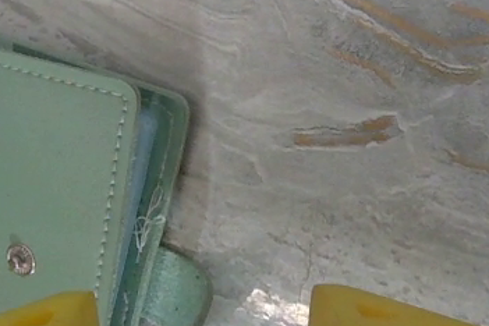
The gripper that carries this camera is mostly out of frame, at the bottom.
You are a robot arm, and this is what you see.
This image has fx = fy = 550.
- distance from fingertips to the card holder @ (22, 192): 62 millimetres
